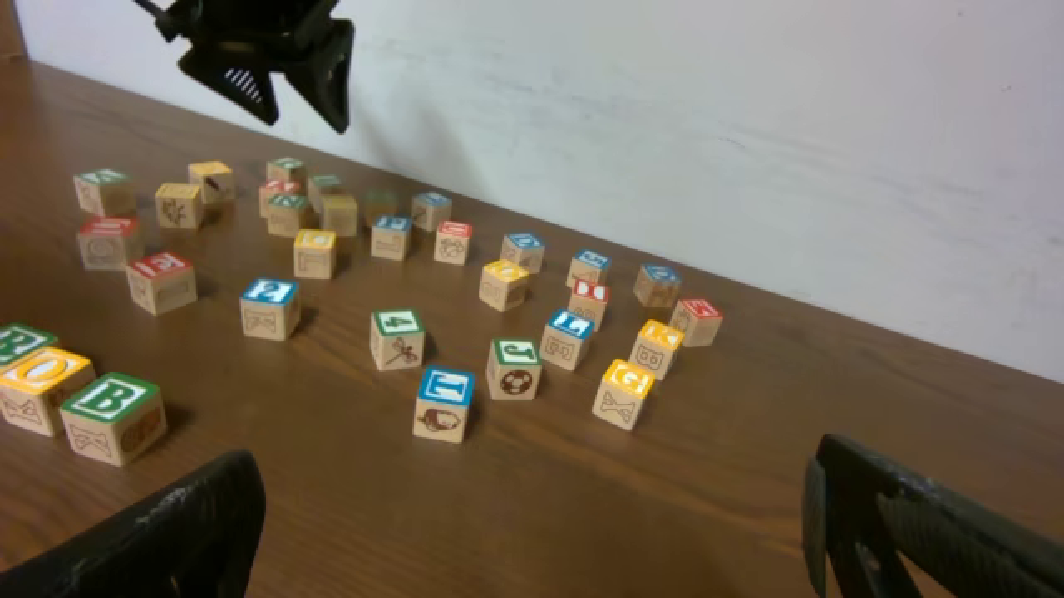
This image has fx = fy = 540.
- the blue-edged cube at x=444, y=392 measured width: 2.9 centimetres.
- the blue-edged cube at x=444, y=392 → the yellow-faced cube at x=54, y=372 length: 20.0 centimetres.
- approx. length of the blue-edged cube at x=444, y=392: 4.2 centimetres.
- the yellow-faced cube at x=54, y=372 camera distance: 27.4 centimetres.
